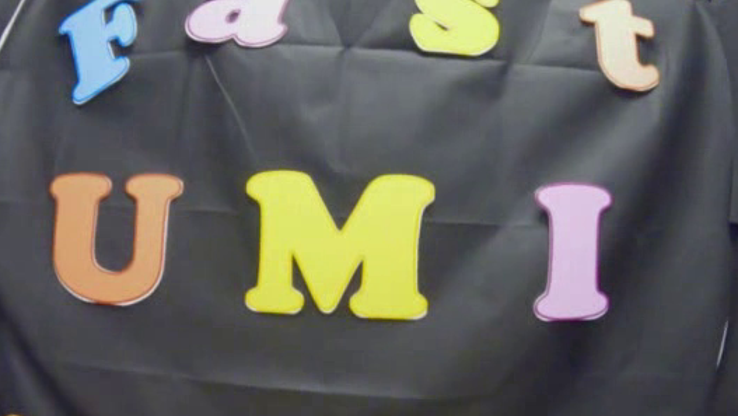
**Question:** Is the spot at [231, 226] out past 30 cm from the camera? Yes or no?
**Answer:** yes

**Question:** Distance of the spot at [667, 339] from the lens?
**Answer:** about 71.3 cm

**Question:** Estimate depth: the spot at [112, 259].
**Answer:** about 74.5 cm

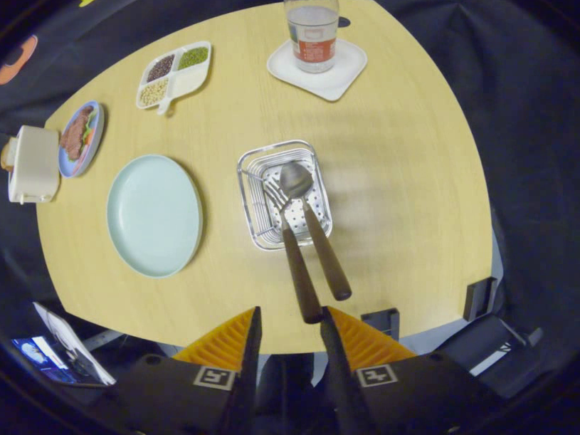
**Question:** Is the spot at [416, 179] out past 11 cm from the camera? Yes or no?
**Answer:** yes

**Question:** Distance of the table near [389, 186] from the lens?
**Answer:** about 25.9 cm

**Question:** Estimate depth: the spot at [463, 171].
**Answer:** about 24.1 cm

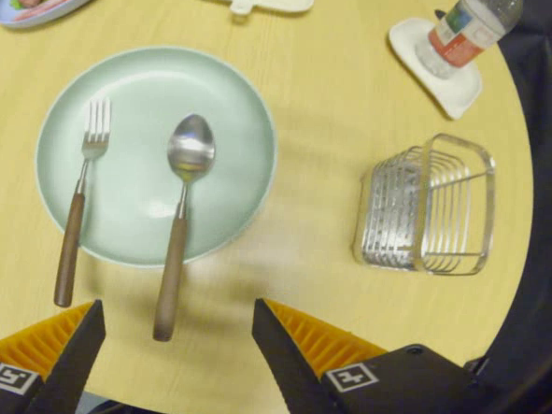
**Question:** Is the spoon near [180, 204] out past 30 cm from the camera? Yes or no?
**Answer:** no

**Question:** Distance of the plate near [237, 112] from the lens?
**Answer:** about 23.3 cm

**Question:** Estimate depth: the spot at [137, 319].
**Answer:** about 20.5 cm

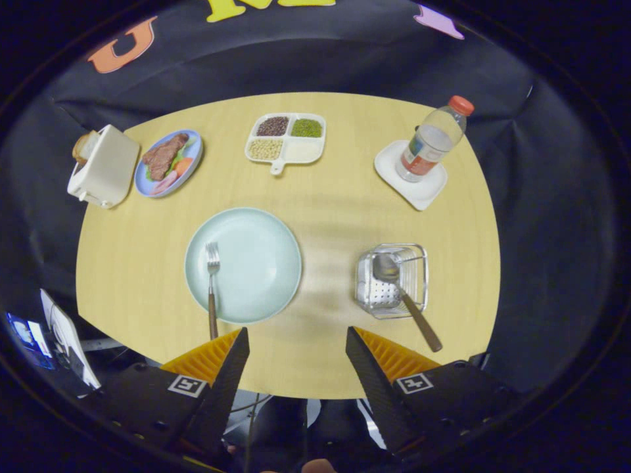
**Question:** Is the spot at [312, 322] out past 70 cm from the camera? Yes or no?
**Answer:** no

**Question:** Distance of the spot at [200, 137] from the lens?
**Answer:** about 36.5 cm

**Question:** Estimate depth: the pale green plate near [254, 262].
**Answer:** about 31.6 cm

